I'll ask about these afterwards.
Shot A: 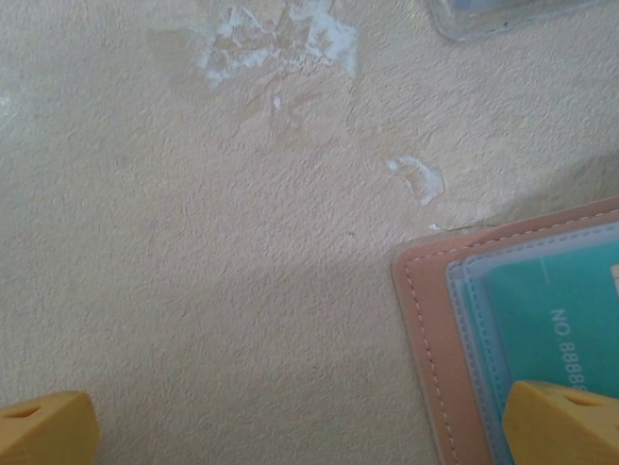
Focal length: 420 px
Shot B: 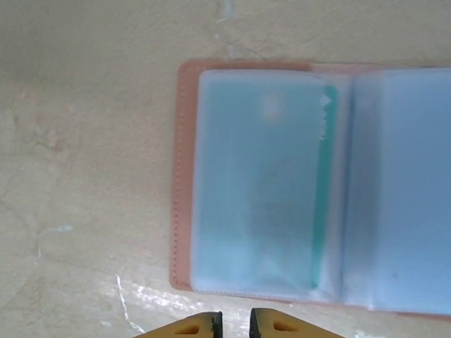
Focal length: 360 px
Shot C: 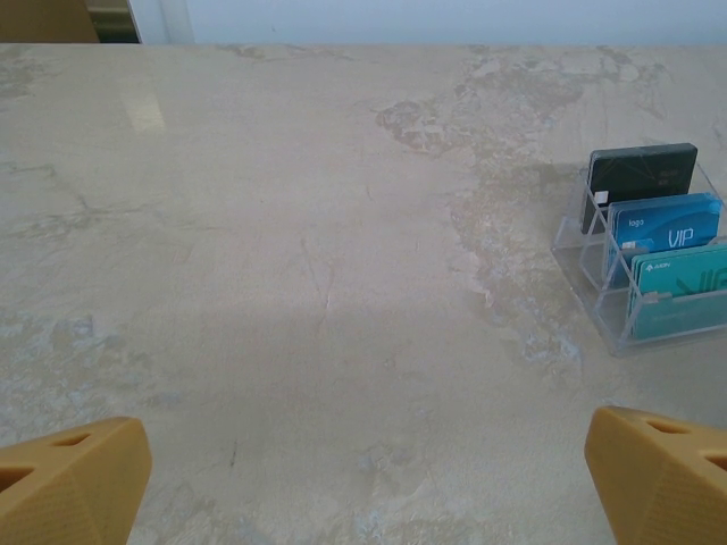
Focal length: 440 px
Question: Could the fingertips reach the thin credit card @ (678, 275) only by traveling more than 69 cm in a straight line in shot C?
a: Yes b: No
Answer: b

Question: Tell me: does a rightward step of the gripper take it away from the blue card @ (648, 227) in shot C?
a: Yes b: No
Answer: b

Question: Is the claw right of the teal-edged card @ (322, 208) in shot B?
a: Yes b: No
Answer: b

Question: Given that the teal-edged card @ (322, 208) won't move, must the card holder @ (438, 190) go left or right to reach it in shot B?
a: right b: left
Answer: b

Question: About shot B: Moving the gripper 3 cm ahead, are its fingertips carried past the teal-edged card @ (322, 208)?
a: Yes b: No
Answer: b

